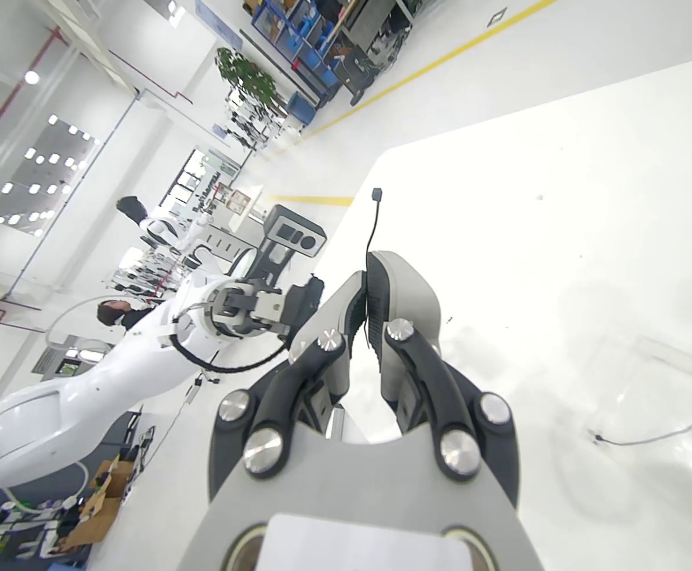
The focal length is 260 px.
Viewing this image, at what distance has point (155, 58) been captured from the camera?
4701 millimetres

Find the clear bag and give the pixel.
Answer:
(660, 376)

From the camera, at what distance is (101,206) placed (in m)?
5.30

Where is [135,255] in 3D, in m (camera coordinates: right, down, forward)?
(-4.290, -0.652, 5.699)

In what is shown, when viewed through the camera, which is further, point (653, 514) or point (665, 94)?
point (665, 94)

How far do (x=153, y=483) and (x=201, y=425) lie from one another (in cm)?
93.7

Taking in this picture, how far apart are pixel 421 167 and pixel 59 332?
21.751 ft

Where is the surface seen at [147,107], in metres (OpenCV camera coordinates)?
(-3.846, -3.506, 5.163)

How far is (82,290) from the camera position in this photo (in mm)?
5435

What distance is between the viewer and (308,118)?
4.52 meters

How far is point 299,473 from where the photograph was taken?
59 mm

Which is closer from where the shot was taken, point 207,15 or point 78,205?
point 207,15

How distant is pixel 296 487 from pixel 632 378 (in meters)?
0.30

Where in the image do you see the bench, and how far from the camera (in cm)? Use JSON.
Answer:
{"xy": [552, 152], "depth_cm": 33.3}

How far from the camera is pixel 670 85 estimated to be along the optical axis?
24.9 centimetres

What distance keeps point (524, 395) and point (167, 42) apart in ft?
23.33

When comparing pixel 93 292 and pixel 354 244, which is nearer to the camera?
pixel 354 244

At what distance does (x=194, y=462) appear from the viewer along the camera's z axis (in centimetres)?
251.5

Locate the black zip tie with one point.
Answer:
(372, 235)

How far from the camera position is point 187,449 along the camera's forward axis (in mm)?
2762
